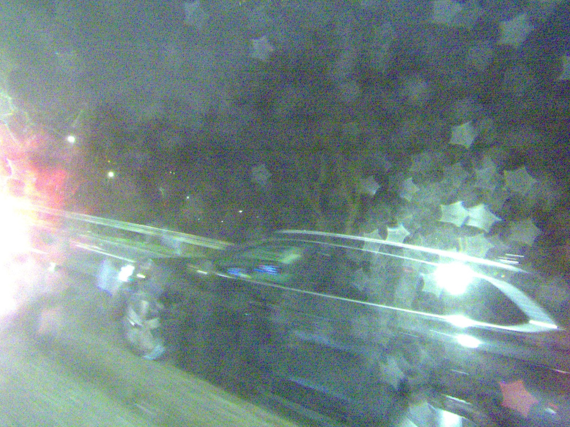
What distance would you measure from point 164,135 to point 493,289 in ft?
116

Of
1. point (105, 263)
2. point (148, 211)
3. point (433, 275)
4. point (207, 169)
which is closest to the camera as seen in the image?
point (433, 275)

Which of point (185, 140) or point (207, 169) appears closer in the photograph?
point (207, 169)

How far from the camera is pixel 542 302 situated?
77.8 inches

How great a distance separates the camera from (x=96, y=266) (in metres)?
8.13

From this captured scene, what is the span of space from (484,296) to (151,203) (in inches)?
758

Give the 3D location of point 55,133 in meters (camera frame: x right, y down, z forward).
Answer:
(-19.13, -6.36, 29.70)

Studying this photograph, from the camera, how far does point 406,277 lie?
2.44 metres

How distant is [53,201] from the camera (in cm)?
3200

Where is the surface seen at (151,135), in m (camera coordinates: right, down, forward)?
(-13.79, -7.80, 36.75)

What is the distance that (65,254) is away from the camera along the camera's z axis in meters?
9.35

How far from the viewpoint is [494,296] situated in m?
2.36

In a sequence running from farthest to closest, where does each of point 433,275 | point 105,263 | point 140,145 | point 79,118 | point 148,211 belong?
point 79,118, point 140,145, point 148,211, point 105,263, point 433,275

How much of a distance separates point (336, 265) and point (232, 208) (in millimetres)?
14495

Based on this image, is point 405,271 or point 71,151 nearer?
point 405,271

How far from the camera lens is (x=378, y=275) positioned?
2.60 metres

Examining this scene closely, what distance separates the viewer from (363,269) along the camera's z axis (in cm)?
263

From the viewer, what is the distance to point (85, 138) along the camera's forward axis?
32567mm

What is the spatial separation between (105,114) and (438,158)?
3053 cm

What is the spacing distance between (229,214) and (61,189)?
910 inches

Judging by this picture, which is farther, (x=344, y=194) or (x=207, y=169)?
(x=207, y=169)

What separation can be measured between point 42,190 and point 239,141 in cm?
3166

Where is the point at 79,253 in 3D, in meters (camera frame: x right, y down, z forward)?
(-5.62, 1.07, 9.67)
